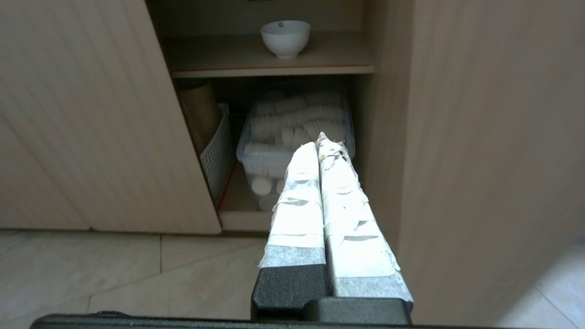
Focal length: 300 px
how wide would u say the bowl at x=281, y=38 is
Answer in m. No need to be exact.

0.10 m

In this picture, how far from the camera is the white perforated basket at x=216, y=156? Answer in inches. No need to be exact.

35 in

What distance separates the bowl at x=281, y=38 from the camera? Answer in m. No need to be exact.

0.64 m

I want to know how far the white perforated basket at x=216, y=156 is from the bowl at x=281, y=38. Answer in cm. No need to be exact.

41 cm

